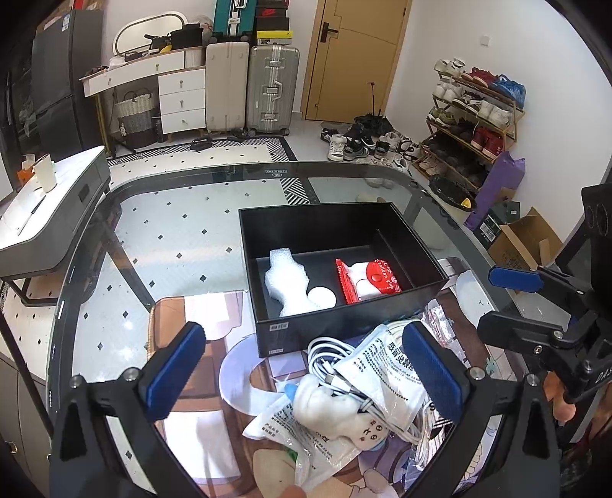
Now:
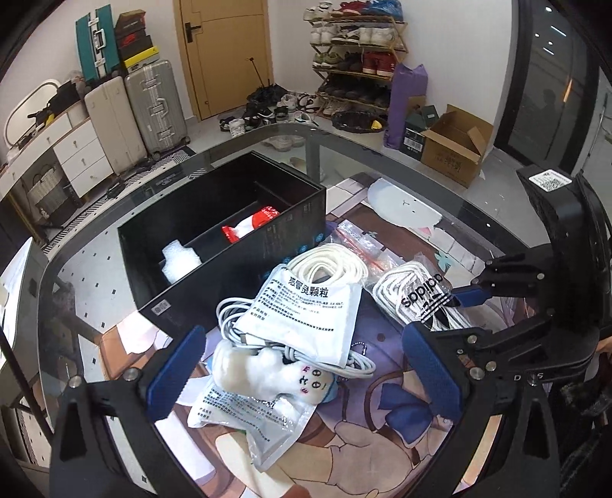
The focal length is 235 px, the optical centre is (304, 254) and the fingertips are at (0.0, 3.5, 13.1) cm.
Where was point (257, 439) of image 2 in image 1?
[308, 465]
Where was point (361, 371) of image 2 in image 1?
[412, 437]
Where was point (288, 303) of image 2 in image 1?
[381, 364]
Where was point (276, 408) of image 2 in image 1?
[331, 445]
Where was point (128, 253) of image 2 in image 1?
[245, 243]
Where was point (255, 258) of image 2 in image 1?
[373, 314]
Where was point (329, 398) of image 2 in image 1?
[375, 449]
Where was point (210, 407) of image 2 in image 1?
[279, 426]
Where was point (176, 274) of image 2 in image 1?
[279, 285]
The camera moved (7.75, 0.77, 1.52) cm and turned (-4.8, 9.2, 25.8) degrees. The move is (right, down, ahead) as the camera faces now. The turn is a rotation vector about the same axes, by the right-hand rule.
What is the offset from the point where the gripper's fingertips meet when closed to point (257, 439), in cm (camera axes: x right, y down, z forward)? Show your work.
Same point in image 1: (308, 465)
Lens distortion: too large to triangulate
Depth by eye ≈ 11.9 cm
Right of the camera ≈ -3.1 cm
Down from the camera ≈ 12.3 cm
Offset = (right, down, depth) − fingertips = (-3.1, 12.3, 11.9) − (0.0, 3.5, 13.1) = (-3.1, 8.8, -1.2) cm
Between the fingers? no
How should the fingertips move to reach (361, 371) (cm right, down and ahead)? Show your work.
Same point in image 1: (412, 437)
Lens distortion: too large to triangulate
Depth by eye ≈ 13.7 cm
Right of the camera ≈ 3.7 cm
Down from the camera ≈ 7.7 cm
Offset = (right, down, depth) − fingertips = (3.7, 7.7, 13.7) − (0.0, 3.5, 13.1) = (3.7, 4.2, 0.6) cm
Between the fingers? no
